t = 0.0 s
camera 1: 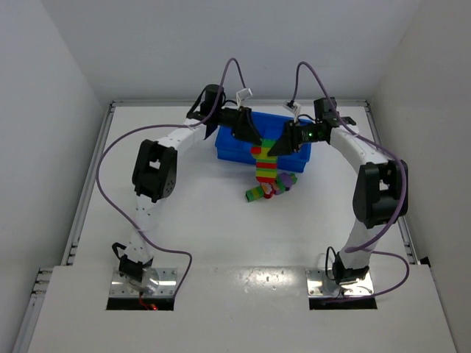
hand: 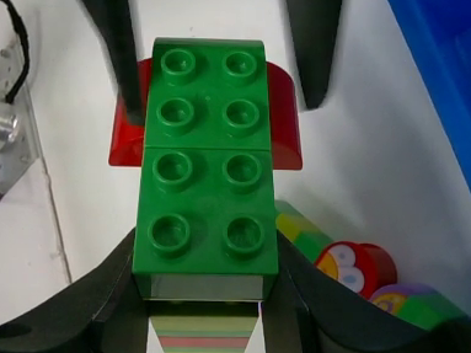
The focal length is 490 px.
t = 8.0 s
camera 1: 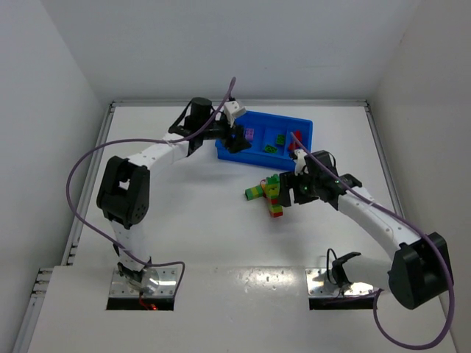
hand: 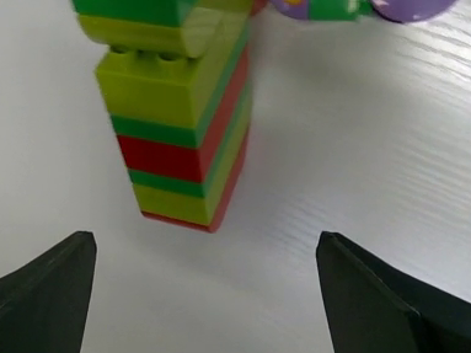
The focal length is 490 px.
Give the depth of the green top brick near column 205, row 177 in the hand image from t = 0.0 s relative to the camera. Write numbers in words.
Twelve centimetres

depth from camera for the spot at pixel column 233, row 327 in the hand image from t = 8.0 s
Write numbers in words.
Twenty-seven centimetres

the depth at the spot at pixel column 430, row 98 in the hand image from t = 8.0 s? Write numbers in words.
Twenty-two centimetres

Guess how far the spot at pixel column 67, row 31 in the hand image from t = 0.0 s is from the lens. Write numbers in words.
Fifty-seven centimetres

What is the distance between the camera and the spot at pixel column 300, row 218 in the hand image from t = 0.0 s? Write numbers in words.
Thirty-two centimetres

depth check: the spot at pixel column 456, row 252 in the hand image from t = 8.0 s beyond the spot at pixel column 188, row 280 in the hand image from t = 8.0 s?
No

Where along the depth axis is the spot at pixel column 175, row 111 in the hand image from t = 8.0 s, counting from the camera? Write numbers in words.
Fifteen centimetres

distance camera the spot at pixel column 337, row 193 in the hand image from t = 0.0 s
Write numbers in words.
Thirty-two centimetres

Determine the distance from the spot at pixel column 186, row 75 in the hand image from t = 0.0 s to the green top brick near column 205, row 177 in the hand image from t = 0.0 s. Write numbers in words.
Three centimetres

